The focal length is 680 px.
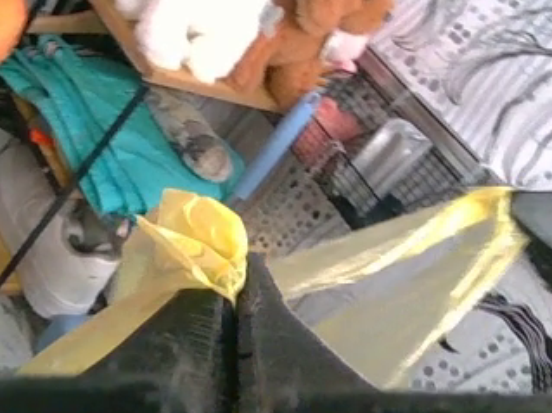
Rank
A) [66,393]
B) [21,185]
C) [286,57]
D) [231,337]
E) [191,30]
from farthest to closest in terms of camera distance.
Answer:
[21,185] → [286,57] → [191,30] → [231,337] → [66,393]

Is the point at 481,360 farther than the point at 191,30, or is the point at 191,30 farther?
the point at 481,360

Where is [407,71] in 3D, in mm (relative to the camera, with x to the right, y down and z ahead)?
(195, -201, 1007)

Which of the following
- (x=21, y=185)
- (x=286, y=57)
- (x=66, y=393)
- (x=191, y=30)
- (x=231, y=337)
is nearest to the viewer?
(x=66, y=393)

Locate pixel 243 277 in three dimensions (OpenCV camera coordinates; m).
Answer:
(-0.006, 0.013, 0.122)

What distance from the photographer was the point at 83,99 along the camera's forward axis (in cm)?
72.5

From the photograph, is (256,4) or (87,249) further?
(87,249)

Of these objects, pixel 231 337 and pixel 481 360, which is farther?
pixel 481 360

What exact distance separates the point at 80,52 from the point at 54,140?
0.175 metres

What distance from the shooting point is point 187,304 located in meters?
0.107

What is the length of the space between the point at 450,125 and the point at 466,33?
0.429 ft

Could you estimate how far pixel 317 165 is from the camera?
0.877 m

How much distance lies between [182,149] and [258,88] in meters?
0.113

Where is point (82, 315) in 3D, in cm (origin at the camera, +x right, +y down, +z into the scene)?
(-23.1, 13.0, 79.3)

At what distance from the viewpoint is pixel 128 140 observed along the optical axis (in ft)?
2.383

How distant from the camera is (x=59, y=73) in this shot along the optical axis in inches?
29.10

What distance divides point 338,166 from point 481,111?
0.229m

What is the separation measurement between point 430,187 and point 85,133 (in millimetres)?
490

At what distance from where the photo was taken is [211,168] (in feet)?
2.518

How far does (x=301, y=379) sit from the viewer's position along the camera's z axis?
80 mm

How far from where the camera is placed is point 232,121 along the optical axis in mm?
1167

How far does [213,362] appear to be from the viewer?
3.40 inches

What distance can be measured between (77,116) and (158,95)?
0.126 m
